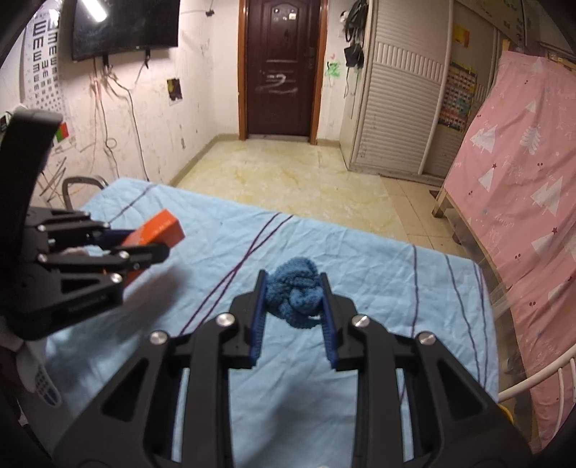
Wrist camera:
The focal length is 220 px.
Prompt: I'm about to grab the blue knitted ball at [295, 295]. How wide is it?
Response: 26 mm

Prompt: What is the depth value of the dark wooden door at [279, 68]?
Response: 1921 mm

Prompt: Range to the blue knitted ball at [295, 295]?
Response: 93 mm

